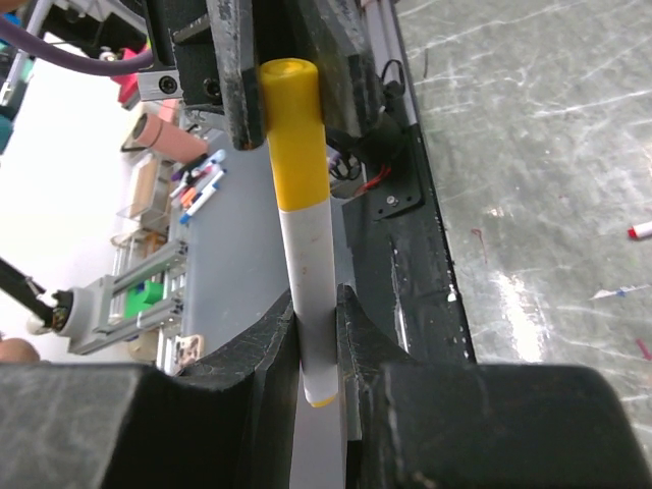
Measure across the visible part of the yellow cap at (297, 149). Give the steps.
True size ≈ 3.3 cm
Endpoints: (286, 59), (305, 207)
Size in the image = √((305 - 286)² + (207 - 59)²) = 149 px
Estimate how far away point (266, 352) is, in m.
0.083
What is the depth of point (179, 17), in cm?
12.3
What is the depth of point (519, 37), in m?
0.456
